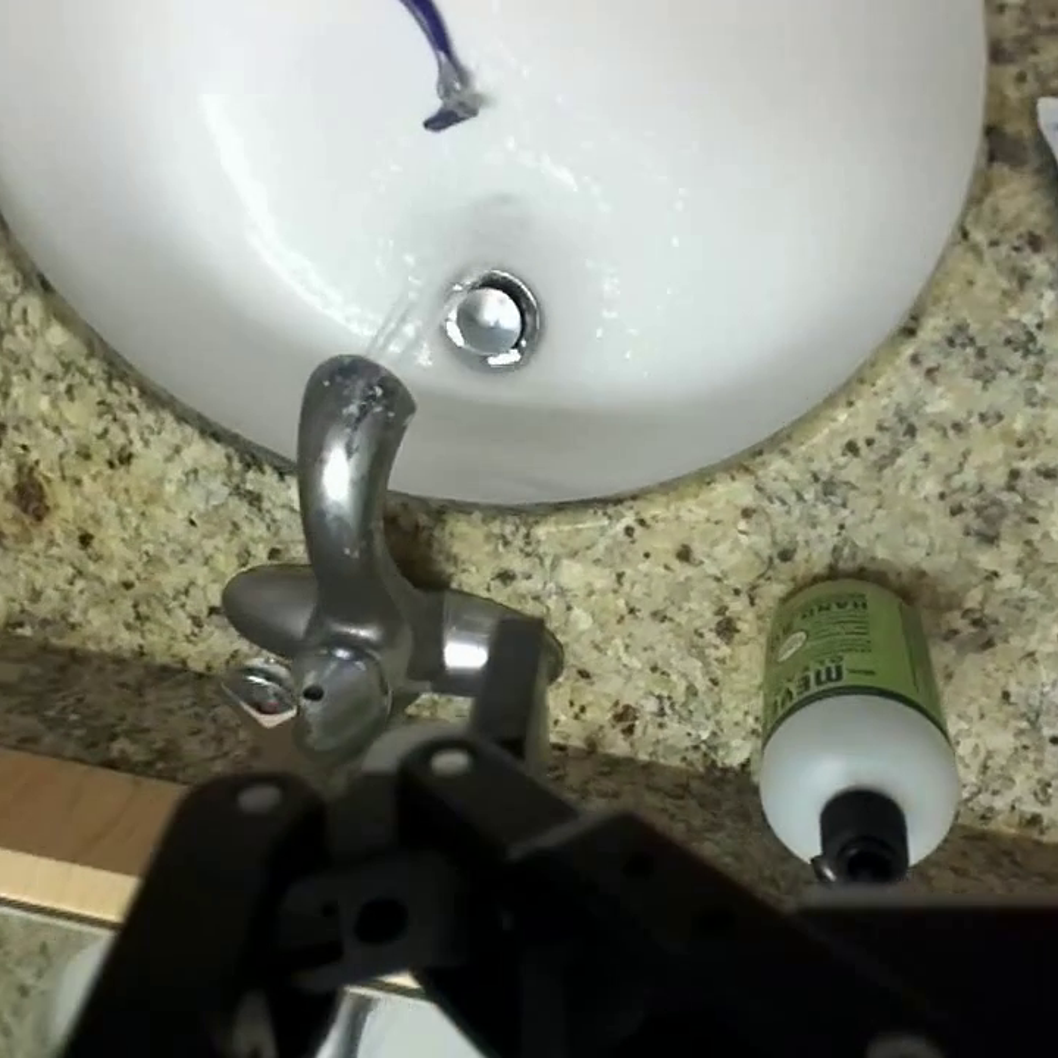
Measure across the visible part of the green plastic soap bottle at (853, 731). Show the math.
True span ~ 6.6 cm
Edges: (754, 757), (942, 709)
Span in pixels = sqrt((942 - 754)**2 + (757 - 709)**2) = 194 px
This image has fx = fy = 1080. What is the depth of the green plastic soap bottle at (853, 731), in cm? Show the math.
Depth = focal length * true span / span in pixels = 1080 * 6.6 / 194 = 36.7 cm
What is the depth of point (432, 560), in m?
0.480
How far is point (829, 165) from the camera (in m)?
0.427
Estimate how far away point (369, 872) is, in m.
0.110
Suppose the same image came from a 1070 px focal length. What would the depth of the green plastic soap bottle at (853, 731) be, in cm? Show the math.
Depth = focal length * true span / span in pixels = 1070 * 6.6 / 194 = 36.4 cm
